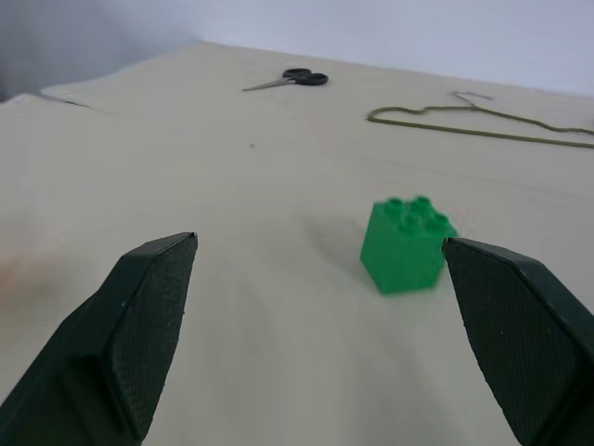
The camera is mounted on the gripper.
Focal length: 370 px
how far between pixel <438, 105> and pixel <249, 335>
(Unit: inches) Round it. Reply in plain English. Estimated: 17 inches.
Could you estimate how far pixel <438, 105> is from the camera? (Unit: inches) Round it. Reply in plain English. 18 inches, roughly.
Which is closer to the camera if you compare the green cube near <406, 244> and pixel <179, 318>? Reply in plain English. Pixel <179, 318> is nearer.
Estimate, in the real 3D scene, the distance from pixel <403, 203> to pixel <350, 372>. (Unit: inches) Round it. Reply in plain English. About 3 inches apart.
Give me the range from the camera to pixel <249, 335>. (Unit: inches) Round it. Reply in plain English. About 6 inches.
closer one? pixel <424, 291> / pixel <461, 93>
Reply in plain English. Pretty sure it's pixel <424, 291>.
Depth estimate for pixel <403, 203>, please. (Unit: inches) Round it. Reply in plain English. Approximately 7 inches.
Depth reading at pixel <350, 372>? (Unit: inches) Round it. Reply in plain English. Estimated at 6 inches.
